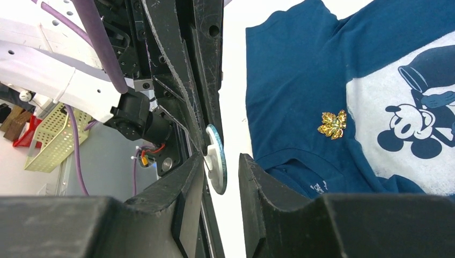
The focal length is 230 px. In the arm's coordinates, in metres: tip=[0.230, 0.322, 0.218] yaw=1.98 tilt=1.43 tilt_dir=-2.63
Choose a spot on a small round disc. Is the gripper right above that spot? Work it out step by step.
Small round disc: pixel (216, 153)
Where the gripper would land: (221, 157)
Error right in the picture ~ 0.009 m, ignoring height (the point only appears left of the landing spot because of the viewpoint)
Error up in the picture ~ -0.006 m
Picture right, in the arm's axes = (cos(yaw), sin(yaw)) = (cos(1.98), sin(1.98)) = (-0.398, 0.917)
Picture up, in the arm's axes = (-sin(yaw), cos(yaw)) = (-0.917, -0.398)
Move = error right * picture right + error up * picture up = 0.009 * (-0.398, 0.917) + (-0.006) * (-0.917, -0.398) = (0.002, 0.011) m
Goal = tip + move = (0.230, 0.322) + (0.002, 0.011) = (0.232, 0.333) m
Distance to move = sqrt(0.002**2 + 0.011**2) = 0.011 m
Lined up (within 0.02 m)? 0.011 < 0.02, so yes
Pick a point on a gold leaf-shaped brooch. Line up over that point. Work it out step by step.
Gold leaf-shaped brooch: pixel (332, 124)
Where the gripper would land: (221, 157)
Error right in the picture ~ 0.046 m
Error up in the picture ~ 0.108 m
Picture right, in the arm's axes = (cos(yaw), sin(yaw)) = (cos(1.98), sin(1.98)) = (-0.398, 0.917)
Picture up, in the arm's axes = (-sin(yaw), cos(yaw)) = (-0.917, -0.398)
Move = error right * picture right + error up * picture up = 0.046 * (-0.398, 0.917) + 0.108 * (-0.917, -0.398) = (-0.117, -0.001) m
Goal = tip + move = (0.230, 0.322) + (-0.117, -0.001) = (0.113, 0.321) m
Distance to move = sqrt((-0.117)**2 + (-0.001)**2) = 0.117 m
Lined up before the move (within 0.02 m)? 0.117 >= 0.02, so no
